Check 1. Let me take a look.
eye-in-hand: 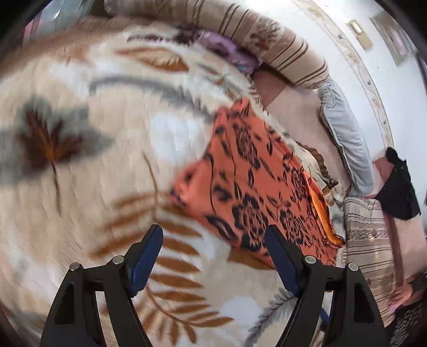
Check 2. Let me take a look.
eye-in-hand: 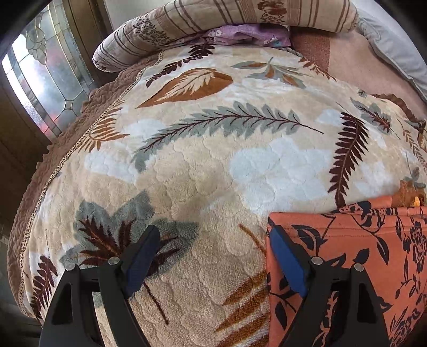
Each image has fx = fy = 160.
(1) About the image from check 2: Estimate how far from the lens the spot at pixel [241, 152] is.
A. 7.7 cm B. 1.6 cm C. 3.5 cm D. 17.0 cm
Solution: D
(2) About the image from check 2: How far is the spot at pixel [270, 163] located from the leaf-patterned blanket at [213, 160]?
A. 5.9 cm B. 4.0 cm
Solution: A
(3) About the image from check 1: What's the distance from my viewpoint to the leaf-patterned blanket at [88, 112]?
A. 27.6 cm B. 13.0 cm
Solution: B
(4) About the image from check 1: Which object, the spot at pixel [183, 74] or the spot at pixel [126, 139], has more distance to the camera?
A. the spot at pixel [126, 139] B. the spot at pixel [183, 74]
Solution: B
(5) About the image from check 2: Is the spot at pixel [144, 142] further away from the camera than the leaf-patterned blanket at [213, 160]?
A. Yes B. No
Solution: A
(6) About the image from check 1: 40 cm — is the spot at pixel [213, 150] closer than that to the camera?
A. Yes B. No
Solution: A
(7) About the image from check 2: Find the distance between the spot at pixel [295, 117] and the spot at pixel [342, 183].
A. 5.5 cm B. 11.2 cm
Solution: B
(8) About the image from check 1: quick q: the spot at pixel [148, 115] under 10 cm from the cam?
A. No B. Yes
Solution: A
